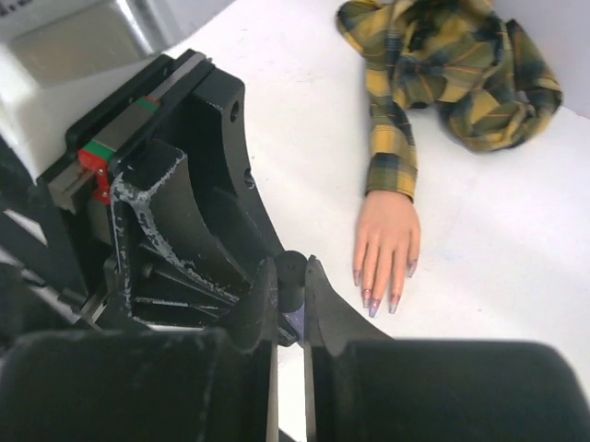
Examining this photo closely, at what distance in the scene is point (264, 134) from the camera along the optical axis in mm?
566

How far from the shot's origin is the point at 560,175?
22.62 inches

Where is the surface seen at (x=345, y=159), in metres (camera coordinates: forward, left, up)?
(0.556, -0.076, 0.102)

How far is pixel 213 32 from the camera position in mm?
657

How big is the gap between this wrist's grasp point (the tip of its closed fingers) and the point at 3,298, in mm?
317

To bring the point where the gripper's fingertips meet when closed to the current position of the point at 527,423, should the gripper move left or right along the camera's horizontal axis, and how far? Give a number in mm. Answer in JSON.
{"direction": "right", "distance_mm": 21}

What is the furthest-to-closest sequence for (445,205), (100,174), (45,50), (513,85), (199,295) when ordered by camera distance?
(513,85)
(445,205)
(199,295)
(100,174)
(45,50)

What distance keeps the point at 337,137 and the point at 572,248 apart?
0.382 m

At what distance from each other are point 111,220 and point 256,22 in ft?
2.251

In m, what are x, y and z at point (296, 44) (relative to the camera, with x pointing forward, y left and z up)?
(0.657, 0.000, 0.333)

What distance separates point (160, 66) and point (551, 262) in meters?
0.575

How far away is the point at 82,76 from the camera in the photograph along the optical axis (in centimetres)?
7.1

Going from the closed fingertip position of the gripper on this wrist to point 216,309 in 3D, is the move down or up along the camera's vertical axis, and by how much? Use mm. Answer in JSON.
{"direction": "down", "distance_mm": 19}

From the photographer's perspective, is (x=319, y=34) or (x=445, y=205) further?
(x=319, y=34)

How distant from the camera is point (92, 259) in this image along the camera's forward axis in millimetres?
127

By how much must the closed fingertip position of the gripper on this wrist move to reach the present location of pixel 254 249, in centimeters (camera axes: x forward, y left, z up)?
(1.8, 1.8, 0.7)

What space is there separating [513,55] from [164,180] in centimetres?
67.1

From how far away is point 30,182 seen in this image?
95 millimetres

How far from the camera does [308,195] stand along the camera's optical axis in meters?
0.526

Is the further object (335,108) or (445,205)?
(335,108)

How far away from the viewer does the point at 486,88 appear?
1.826ft

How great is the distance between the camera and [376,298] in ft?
1.499

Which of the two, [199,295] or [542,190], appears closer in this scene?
[199,295]

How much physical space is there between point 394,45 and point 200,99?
527mm

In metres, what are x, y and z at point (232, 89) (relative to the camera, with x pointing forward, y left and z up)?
(0.126, 0.022, 0.048)

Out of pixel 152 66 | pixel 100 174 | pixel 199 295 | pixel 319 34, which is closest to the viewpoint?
pixel 100 174

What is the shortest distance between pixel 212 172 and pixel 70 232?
5.4 centimetres
